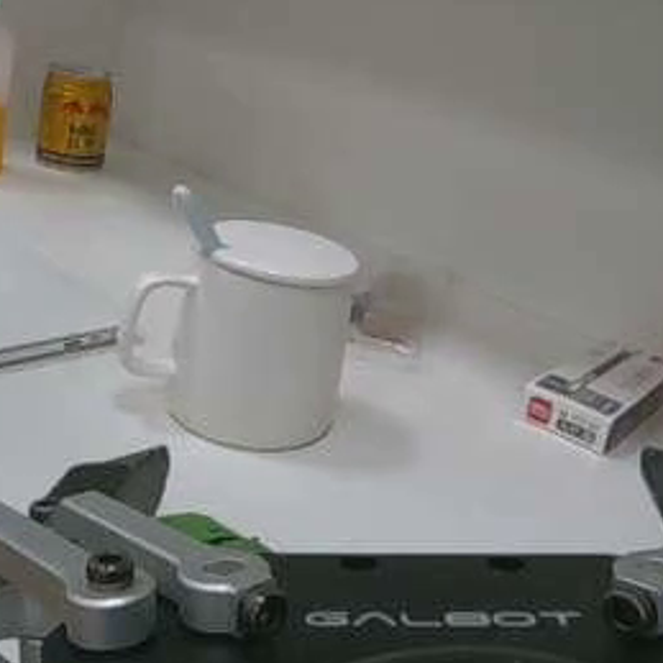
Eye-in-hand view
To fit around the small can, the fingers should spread 60 mm.
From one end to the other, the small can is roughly 95 mm.
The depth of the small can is 913 mm.
